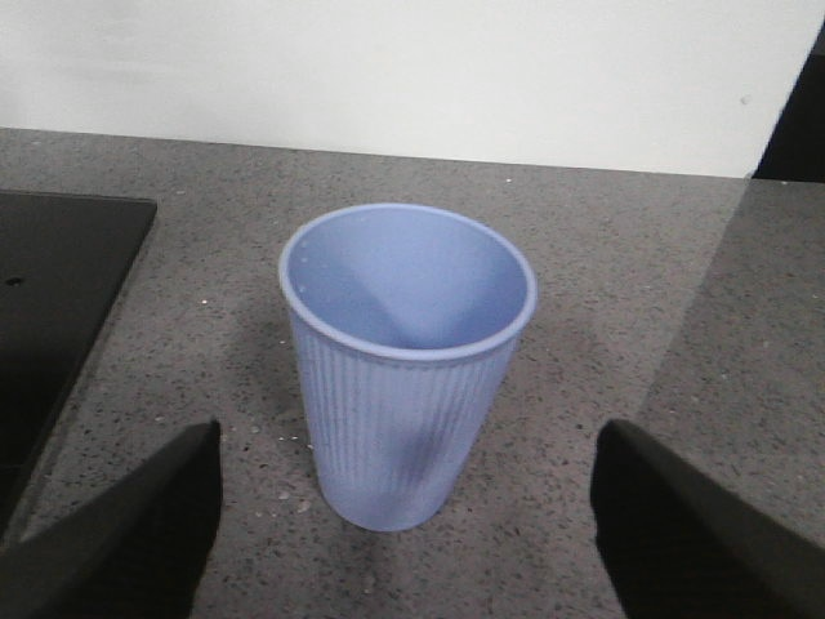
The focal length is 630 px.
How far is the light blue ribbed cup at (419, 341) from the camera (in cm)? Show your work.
True size ≈ 11.1 cm
Edge pixels: (393, 204), (448, 493)
Size in pixels = √((448 - 393)² + (493 - 204)²) = 294 px
Depth = focal length × true size / size in pixels = 630 × 11.1 / 294 = 23.8 cm
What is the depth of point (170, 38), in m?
0.438
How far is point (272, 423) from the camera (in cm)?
28.0
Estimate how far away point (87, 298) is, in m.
0.323
